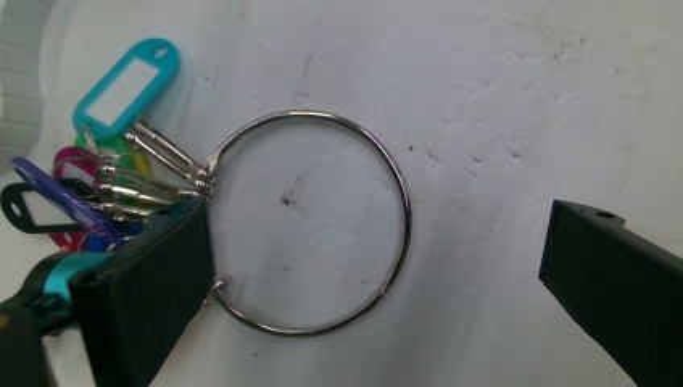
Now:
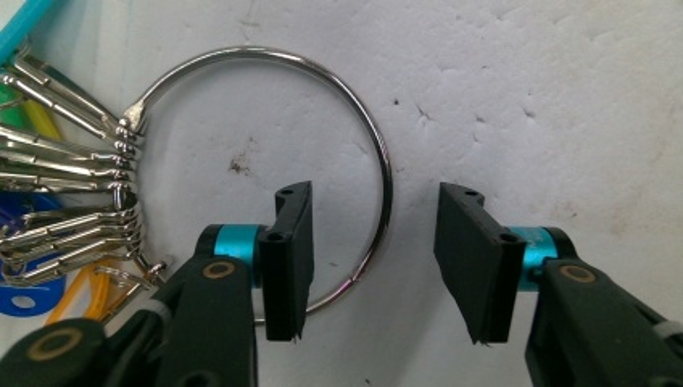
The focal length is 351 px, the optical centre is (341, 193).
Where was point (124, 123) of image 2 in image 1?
[205, 166]
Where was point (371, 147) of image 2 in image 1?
[393, 183]
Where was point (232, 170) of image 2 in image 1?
[283, 203]
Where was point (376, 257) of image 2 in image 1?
[399, 273]
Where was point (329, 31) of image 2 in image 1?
[359, 98]
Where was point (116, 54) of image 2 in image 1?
[201, 117]
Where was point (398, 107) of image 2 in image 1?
[413, 152]
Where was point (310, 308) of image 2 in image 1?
[342, 320]
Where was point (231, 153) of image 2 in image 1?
[282, 190]
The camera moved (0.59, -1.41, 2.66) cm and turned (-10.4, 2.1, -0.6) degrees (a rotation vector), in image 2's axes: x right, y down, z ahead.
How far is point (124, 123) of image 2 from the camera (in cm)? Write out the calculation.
Same point in image 1: (205, 166)
Lens distortion: small
Without the rotation = (205, 166) rotated by (10.4, -2.1, 0.6) degrees = (186, 98)
Disparity in x = 186 − 124 = 62 px
Pixels from centre = 186 − 341 = -155 px
Depth = (focal length × move right − pixels from centre × move ahead) ÷ disparity = (351 × 0.59 − (-155) × 2.66) ÷ 62 = (207.09 − (-412.3)) ÷ 62 = 619.39 ÷ 62 = 10.0 cm
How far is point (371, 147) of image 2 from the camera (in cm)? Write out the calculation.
Same point in image 1: (393, 183)
Lens distortion: small
Without the rotation = (393, 183) rotated by (10.4, -2.1, 0.6) degrees = (381, 119)
Disparity in y = 119 − 147 = -28 px
Pixels from centre = 119 − 193 = -74 px
Depth = (focal length × move down − pixels from centre × move ahead) ÷ disparity = (351 × (-1.41) − (-74) × 2.66) ÷ (-28) = (-494.91 − (-196.84)) ÷ (-28) = -298.07 ÷ (-28) = 10.6 cm
